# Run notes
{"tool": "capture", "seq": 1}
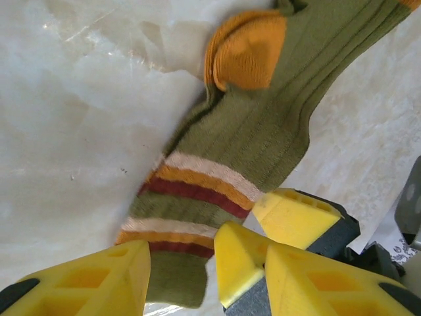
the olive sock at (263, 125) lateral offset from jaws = 1.4 inches right.
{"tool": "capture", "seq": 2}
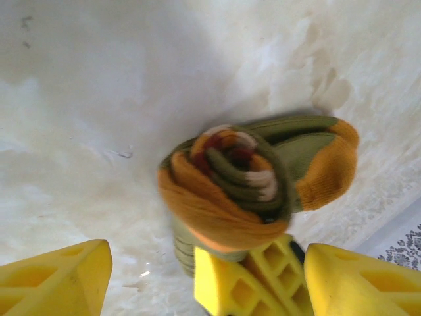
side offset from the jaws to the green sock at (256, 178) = 0.8 inches right.
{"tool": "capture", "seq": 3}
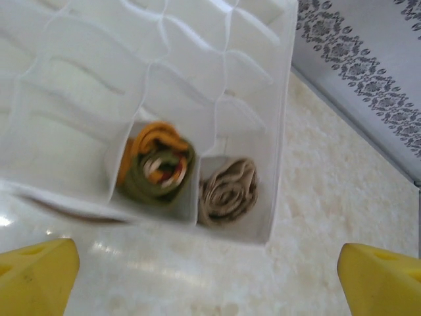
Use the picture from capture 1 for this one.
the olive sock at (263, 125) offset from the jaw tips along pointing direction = 3.6 inches.
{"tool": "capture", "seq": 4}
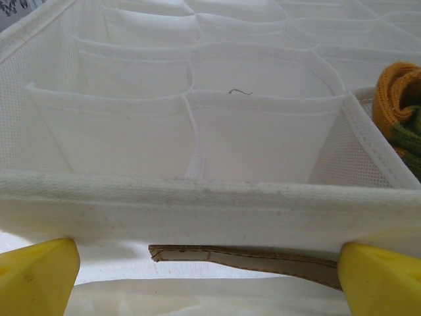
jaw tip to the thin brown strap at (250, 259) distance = 0.6 inches.
